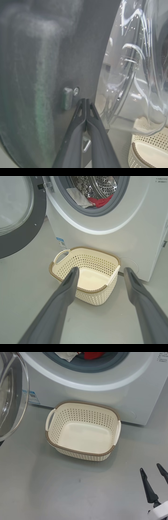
> Can you tell if the spot at pixel (109, 249) is more than 34 cm away from the camera? Reply YES or NO.
YES.
> The spot at pixel (66, 198) is less than 28 cm from camera, true? Reply YES or NO.
NO.
> The spot at pixel (115, 337): less than 80 cm from camera? Reply YES or NO.
YES.
> between the spot at pixel (117, 216) and the spot at pixel (158, 275) which is further from camera
spot at pixel (158, 275)
> Which is the more distant of the grey seal located at (92, 212) and the spot at pixel (145, 227)?
grey seal located at (92, 212)
